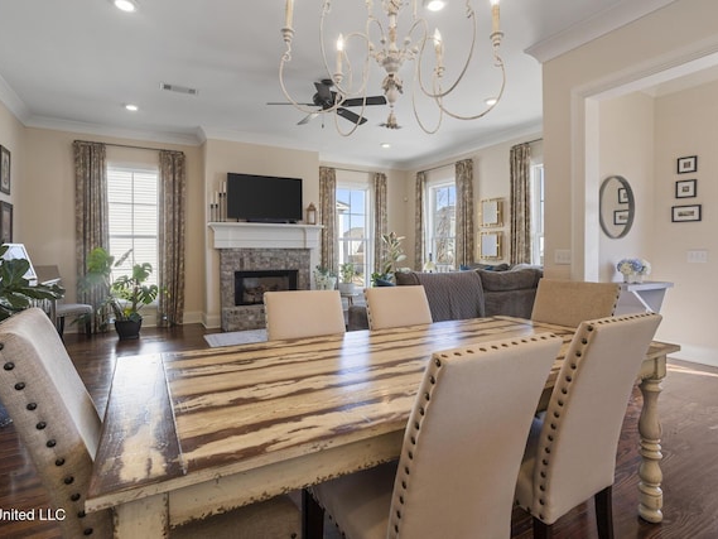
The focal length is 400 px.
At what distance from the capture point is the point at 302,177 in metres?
6.39

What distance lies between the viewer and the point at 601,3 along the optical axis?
2.72 metres

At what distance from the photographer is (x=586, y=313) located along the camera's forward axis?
2.17m

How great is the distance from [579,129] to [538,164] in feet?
8.00

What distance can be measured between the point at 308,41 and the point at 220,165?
2.98m

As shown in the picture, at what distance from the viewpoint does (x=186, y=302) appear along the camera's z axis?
19.8ft

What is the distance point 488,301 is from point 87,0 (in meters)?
3.93

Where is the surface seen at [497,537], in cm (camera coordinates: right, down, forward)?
(37, 72, 109)

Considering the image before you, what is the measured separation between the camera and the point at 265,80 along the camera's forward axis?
4053 mm

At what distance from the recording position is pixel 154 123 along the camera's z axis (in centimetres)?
529

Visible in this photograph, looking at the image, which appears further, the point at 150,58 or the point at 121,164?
the point at 121,164

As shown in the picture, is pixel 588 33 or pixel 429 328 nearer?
pixel 429 328

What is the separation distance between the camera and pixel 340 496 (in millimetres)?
1140

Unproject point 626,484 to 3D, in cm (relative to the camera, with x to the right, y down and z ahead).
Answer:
(128, 102, 193)

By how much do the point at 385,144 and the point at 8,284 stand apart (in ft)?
17.1

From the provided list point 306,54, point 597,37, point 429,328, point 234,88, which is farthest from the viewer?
point 234,88

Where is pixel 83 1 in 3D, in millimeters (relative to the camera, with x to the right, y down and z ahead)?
(-1875, -1823, 2749)

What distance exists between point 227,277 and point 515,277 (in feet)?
12.6

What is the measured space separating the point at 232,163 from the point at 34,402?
5513 millimetres

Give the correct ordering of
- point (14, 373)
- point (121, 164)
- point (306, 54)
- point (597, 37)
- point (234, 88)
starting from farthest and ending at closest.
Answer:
1. point (121, 164)
2. point (234, 88)
3. point (306, 54)
4. point (597, 37)
5. point (14, 373)

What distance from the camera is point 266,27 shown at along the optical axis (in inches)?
121

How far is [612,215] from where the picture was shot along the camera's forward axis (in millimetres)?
3854

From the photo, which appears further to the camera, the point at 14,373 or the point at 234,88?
the point at 234,88
